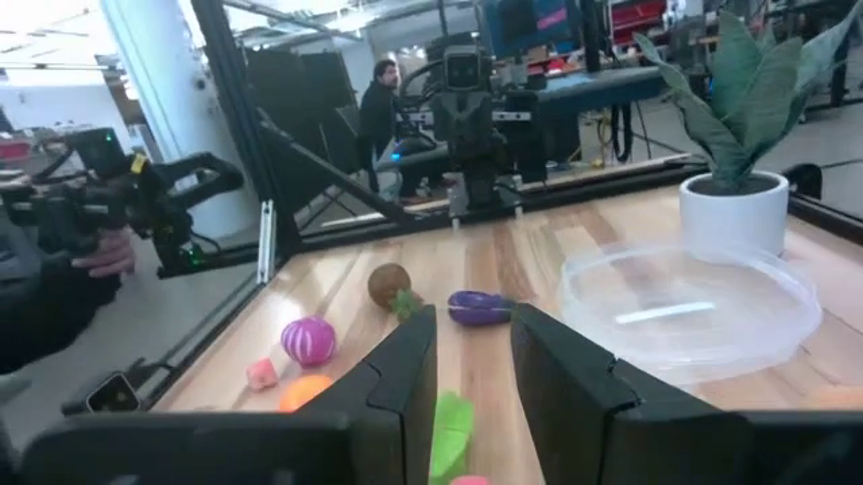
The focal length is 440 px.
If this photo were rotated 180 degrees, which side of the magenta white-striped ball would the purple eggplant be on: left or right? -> Left.
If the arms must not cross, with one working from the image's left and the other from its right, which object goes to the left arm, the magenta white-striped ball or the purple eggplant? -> The magenta white-striped ball.
